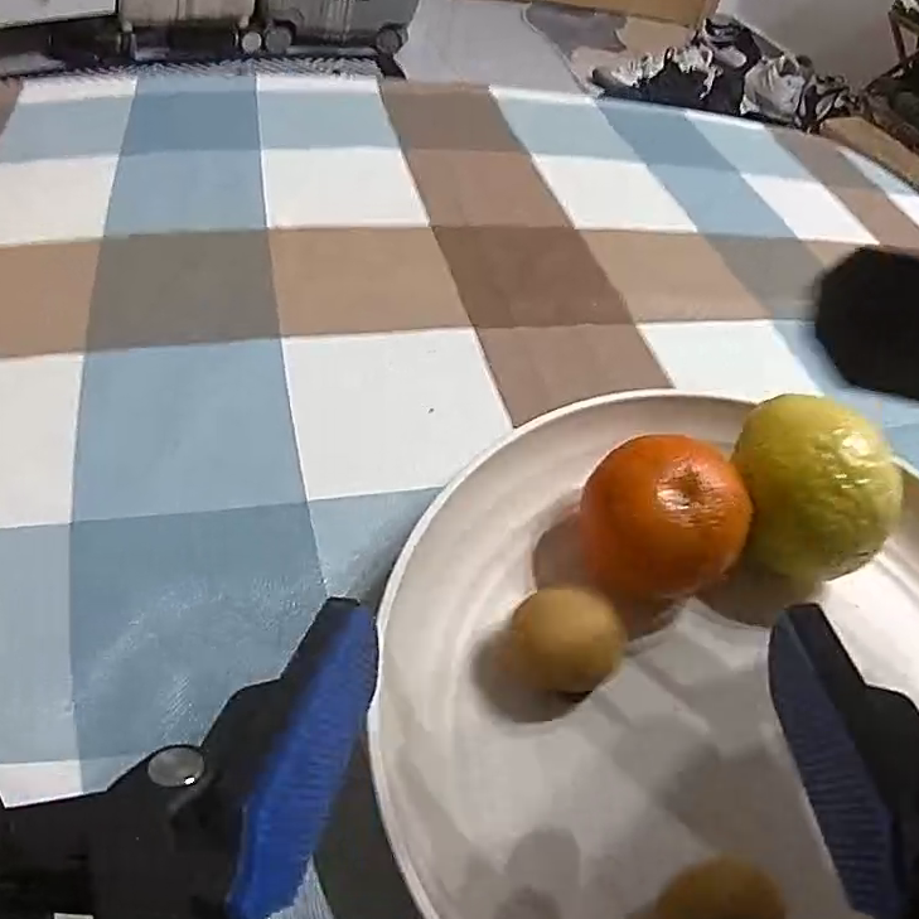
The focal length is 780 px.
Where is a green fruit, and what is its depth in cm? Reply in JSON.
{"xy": [820, 472], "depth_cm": 19.2}
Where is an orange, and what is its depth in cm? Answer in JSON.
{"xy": [666, 512], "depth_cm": 18.0}
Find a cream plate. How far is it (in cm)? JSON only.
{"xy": [540, 820], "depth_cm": 15.2}
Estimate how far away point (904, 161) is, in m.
1.471
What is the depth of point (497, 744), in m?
0.161
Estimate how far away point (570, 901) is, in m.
0.140
